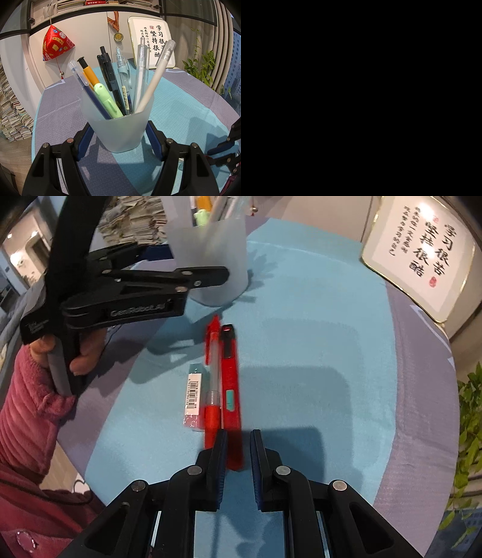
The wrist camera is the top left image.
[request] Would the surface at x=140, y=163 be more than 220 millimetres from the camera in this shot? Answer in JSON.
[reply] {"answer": false}
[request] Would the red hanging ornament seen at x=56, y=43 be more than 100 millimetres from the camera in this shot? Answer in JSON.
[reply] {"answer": true}
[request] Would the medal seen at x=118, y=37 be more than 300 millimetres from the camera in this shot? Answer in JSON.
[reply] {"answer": true}
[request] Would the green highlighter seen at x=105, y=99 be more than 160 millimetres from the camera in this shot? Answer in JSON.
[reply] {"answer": false}
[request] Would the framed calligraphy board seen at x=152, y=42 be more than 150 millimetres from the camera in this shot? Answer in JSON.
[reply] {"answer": true}
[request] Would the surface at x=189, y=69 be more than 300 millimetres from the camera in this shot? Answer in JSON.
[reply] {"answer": true}
